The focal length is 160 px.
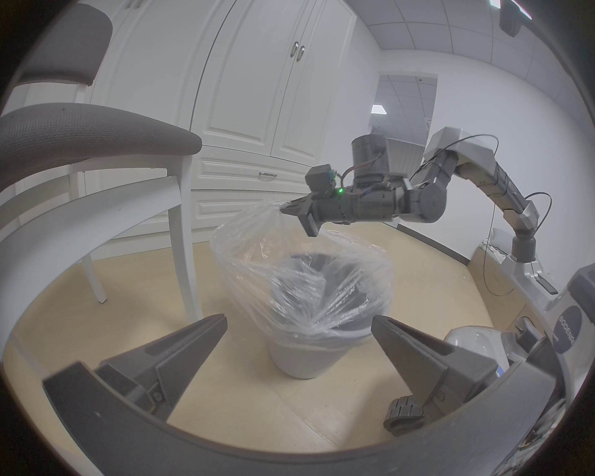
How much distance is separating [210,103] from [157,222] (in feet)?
1.699

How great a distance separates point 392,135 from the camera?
5.043m

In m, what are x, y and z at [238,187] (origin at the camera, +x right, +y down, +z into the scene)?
(-0.279, -0.243, 0.717)

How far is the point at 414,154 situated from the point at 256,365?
291.99 inches

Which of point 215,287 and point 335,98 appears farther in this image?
point 335,98

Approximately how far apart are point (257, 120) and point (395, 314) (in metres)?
1.040

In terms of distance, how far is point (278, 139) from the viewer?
2.432ft

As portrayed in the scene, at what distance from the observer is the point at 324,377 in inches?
12.39

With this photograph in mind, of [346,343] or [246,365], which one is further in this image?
[246,365]

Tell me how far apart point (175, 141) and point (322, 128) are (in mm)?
1027

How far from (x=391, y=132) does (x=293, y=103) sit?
6461 millimetres

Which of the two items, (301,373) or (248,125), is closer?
(301,373)

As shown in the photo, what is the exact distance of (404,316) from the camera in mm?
558

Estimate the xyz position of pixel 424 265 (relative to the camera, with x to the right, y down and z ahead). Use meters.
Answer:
(1.053, 0.220, 1.105)

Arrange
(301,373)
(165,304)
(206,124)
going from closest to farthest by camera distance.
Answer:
(301,373)
(165,304)
(206,124)

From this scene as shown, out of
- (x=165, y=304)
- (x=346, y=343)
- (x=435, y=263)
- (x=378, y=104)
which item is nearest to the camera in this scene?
(x=346, y=343)

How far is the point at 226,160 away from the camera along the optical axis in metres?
0.617

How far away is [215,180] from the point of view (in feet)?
2.046

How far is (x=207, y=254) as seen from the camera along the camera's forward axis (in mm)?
654

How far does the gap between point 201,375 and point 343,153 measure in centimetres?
243.7

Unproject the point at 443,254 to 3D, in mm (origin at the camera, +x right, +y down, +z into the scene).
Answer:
(1825, 189, 1562)

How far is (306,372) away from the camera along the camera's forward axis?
0.900 ft

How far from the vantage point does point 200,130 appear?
48.9cm
